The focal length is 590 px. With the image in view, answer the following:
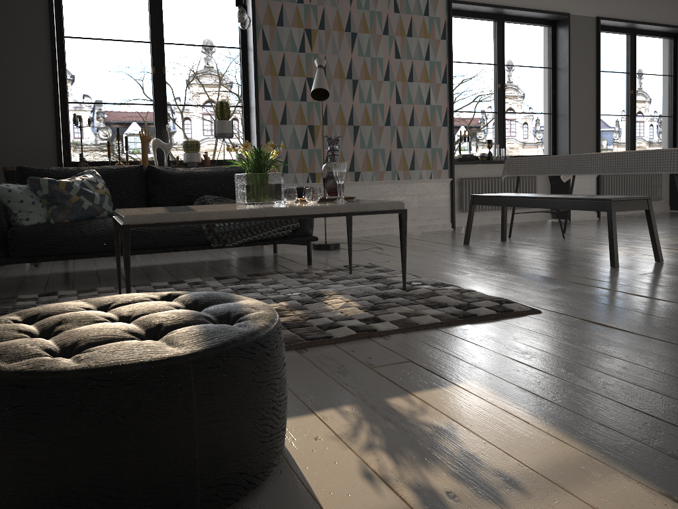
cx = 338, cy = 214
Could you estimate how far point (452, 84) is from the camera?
671cm

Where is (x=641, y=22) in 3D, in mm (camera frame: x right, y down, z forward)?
(4066, -2575, 7881)

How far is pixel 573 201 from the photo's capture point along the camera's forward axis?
421 centimetres

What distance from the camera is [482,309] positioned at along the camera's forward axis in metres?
2.68

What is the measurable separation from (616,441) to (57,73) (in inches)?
201

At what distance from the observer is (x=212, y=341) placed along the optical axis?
1.14 m

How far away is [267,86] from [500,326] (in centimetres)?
406

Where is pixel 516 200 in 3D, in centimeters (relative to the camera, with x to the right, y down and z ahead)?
(144, -11, 475)

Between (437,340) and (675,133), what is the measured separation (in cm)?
795

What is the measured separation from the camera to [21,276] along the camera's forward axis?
420cm

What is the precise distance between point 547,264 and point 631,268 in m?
0.53

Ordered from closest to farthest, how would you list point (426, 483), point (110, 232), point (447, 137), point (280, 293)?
point (426, 483)
point (280, 293)
point (110, 232)
point (447, 137)

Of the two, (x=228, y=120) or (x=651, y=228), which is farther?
(x=228, y=120)

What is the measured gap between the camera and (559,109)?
24.9 ft

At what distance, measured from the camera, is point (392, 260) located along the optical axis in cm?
449

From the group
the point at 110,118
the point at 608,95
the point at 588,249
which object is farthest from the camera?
the point at 608,95

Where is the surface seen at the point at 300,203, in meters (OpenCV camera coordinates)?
(-0.22, -0.06, 3.33)

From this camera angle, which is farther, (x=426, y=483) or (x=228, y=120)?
(x=228, y=120)

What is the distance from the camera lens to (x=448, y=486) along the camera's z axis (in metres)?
1.22

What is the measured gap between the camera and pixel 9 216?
147 inches

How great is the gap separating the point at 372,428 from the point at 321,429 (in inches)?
5.2

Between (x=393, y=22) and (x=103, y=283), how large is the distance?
13.8ft

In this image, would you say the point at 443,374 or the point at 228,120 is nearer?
the point at 443,374
